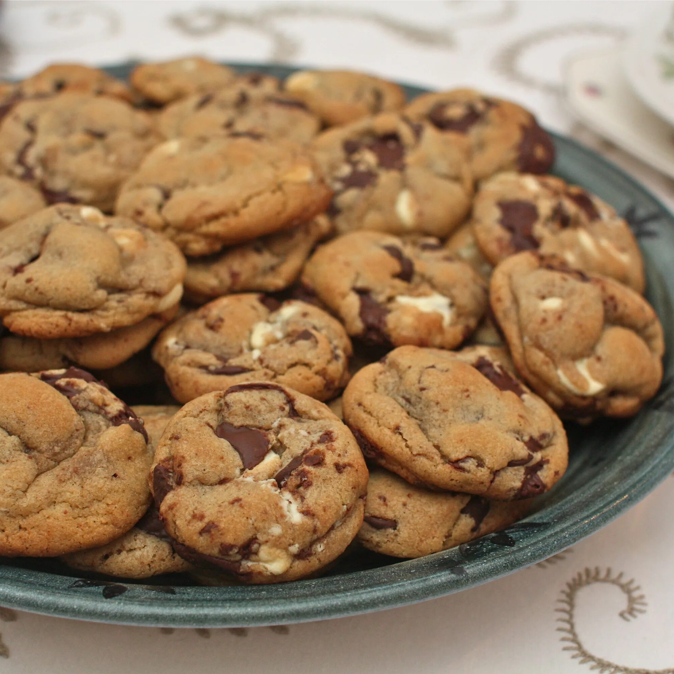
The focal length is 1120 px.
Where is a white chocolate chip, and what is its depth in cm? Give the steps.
Location: (431, 305)
Edges: (395, 297), (454, 312)
Span in pixels = sqrt((454 - 395)^2 + (312 - 297)^2) = 61 px
Actual span: about 1.9 cm
Depth = focal length * actual span / span in pixels = 1120 * 1.9 / 61 = 34.9 cm
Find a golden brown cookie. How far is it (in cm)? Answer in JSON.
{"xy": [34, 463], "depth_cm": 29.5}
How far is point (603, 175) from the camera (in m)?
0.426
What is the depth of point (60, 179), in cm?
38.0
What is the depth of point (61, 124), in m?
0.395
